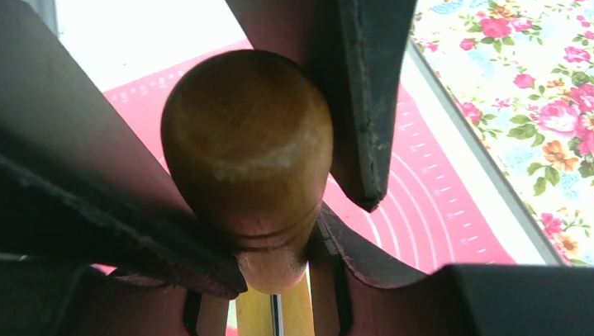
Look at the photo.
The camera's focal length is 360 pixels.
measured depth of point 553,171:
10.6 inches
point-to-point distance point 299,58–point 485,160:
10.3 inches
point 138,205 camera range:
1.7 inches
